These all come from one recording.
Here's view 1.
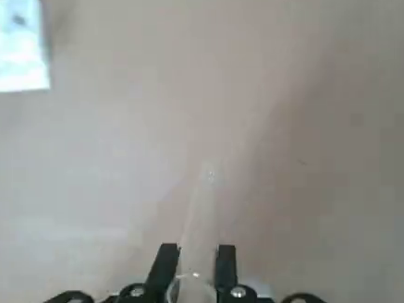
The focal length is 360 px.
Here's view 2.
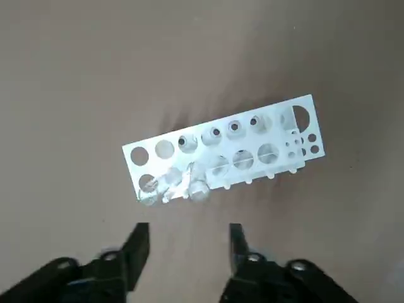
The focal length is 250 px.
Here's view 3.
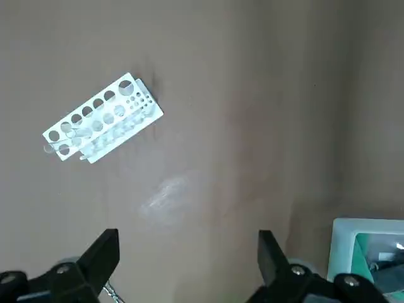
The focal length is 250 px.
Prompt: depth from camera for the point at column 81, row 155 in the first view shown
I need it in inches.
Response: The point at column 81, row 155 in the first view shown sits about 16.4 inches away.

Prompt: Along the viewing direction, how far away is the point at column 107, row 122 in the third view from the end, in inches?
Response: Approximately 16.2 inches.

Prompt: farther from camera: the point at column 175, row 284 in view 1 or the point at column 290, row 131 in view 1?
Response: I'd go with the point at column 290, row 131 in view 1.

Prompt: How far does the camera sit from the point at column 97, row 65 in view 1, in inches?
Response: The camera is 16.0 inches from the point at column 97, row 65 in view 1.

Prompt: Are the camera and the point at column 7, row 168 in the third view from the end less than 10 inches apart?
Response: no

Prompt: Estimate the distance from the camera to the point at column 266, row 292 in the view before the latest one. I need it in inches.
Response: Maybe 3.5 inches.

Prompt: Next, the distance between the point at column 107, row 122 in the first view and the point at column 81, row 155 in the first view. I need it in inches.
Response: 1.9 inches

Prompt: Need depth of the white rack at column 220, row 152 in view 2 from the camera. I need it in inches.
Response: Estimated at 10.9 inches.

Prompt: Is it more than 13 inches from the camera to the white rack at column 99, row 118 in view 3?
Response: yes

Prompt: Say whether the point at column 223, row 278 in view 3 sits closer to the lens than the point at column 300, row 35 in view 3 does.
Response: no

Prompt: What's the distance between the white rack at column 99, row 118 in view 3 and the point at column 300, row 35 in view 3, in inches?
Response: Best guess: 18.8 inches.

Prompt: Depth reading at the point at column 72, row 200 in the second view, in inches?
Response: The camera is 16.3 inches from the point at column 72, row 200 in the second view.

